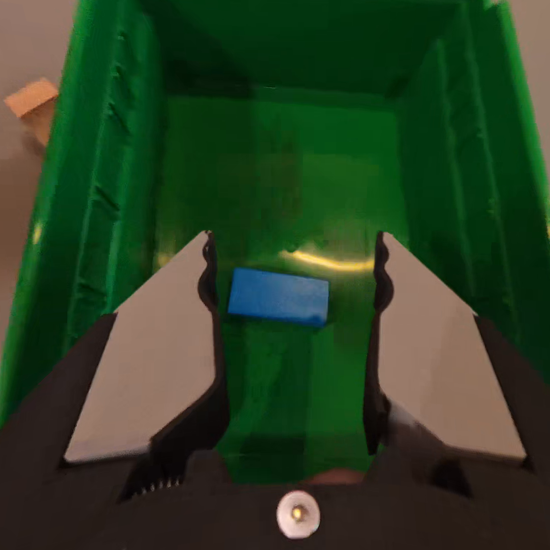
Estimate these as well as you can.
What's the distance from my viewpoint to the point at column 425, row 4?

21.2 cm

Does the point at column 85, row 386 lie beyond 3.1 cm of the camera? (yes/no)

yes

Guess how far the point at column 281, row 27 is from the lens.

23.1 cm

